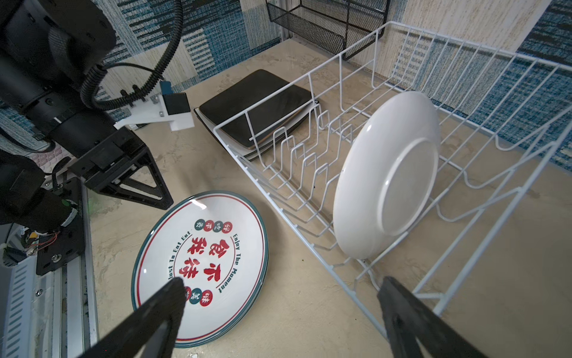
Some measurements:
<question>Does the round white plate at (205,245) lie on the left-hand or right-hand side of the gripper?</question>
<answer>Left.</answer>
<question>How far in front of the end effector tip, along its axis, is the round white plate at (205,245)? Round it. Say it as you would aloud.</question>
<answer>Eighteen centimetres.</answer>
